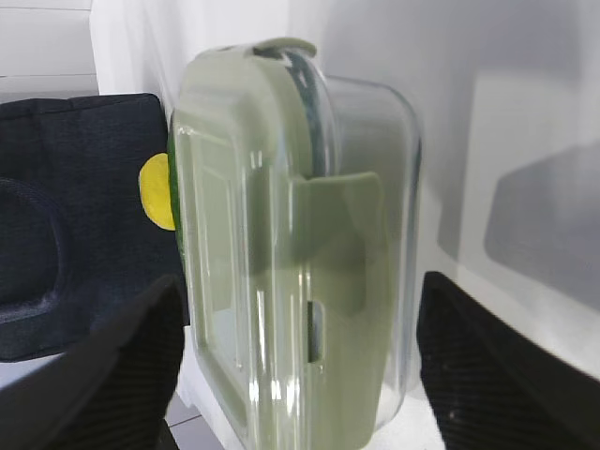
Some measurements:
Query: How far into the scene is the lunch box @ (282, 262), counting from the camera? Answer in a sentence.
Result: The camera sees the lunch box @ (282, 262) at a depth of 117 millimetres.
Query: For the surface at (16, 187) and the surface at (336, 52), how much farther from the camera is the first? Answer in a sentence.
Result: The additional distance from the camera to the surface at (16, 187), beyond the surface at (336, 52), is 183 millimetres.
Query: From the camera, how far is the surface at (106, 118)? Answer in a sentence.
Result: The surface at (106, 118) lies at roughly 412 millimetres from the camera.
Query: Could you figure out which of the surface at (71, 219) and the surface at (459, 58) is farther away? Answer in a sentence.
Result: Measured from the camera, the farther of the surface at (71, 219) and the surface at (459, 58) is the surface at (71, 219).
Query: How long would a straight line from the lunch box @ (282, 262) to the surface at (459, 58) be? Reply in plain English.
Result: Straight-line distance, the lunch box @ (282, 262) to the surface at (459, 58): 74 millimetres.
